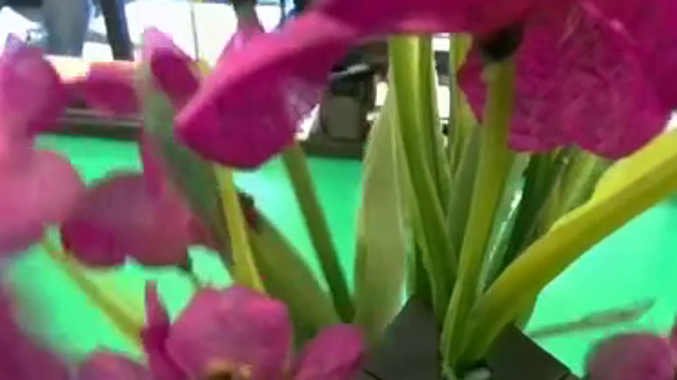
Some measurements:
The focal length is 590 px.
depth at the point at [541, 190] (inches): 4
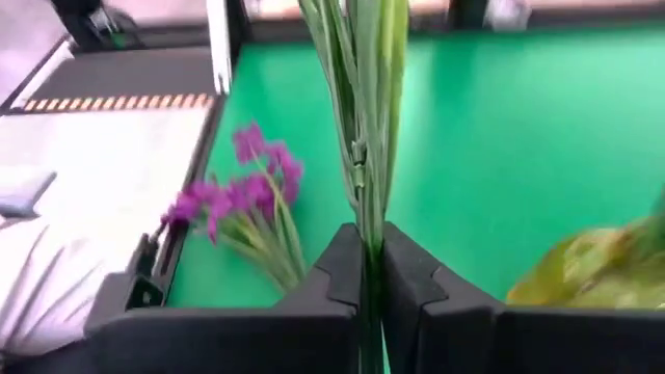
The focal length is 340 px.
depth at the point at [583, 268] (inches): 8
